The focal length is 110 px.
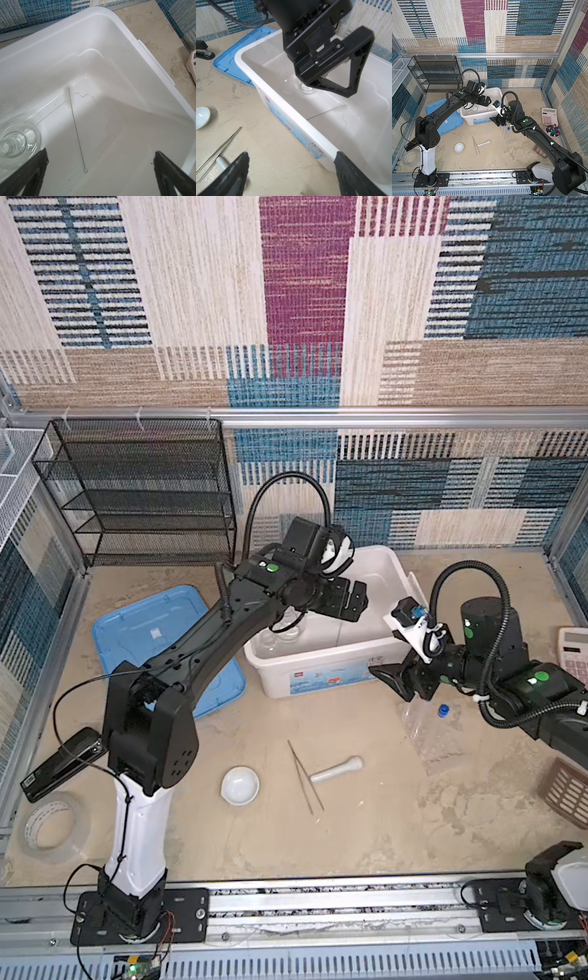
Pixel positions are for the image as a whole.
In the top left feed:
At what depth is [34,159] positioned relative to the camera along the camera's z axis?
0.081 meters

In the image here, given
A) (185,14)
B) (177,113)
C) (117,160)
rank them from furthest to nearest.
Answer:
(185,14)
(117,160)
(177,113)

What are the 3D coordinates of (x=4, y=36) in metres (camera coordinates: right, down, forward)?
(-0.256, -0.158, 0.300)

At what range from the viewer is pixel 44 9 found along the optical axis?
309mm

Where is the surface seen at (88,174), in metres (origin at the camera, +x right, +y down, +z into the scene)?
(-0.021, 0.167, 0.262)

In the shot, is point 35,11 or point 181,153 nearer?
point 181,153

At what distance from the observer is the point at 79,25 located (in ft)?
0.497

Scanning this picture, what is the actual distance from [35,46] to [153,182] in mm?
218

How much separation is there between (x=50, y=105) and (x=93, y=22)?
0.644ft

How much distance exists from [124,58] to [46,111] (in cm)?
20.7

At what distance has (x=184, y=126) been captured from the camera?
0.531ft

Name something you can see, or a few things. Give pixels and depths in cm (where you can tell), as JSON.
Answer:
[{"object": "small clear glass dishes", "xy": [15, 144]}, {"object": "thin rod", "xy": [75, 125], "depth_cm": 27.4}]

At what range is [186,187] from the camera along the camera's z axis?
0.212 ft

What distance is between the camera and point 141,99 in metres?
0.206

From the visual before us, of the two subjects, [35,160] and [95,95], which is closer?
[35,160]

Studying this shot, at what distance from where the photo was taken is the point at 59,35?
0.463 feet

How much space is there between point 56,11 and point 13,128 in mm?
327

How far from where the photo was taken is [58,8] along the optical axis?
12.88 inches
